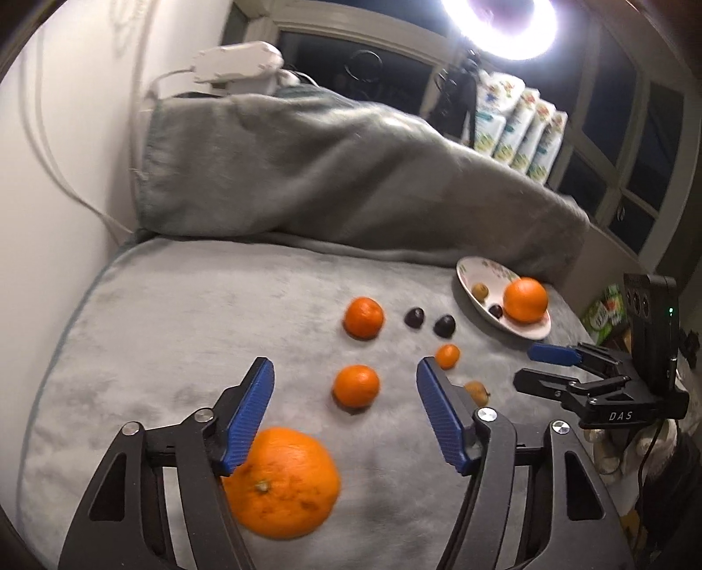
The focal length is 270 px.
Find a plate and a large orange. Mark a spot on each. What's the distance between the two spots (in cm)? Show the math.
Plate: at (474, 270), depth ~ 39.9 cm
Large orange: at (364, 317), depth ~ 25.6 cm
Offset across the image ~ 19.8 cm
Depth offset = 39.9 - 25.6 = 14.3 cm
Straight-line distance = sqrt(offset across the image**2 + depth offset**2) = sqrt(19.8**2 + 14.3**2) = 24.4 cm
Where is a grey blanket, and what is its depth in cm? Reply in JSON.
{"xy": [320, 169], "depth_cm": 29.9}
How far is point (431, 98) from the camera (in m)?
0.865
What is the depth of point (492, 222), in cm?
38.8
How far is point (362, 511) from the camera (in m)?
0.138
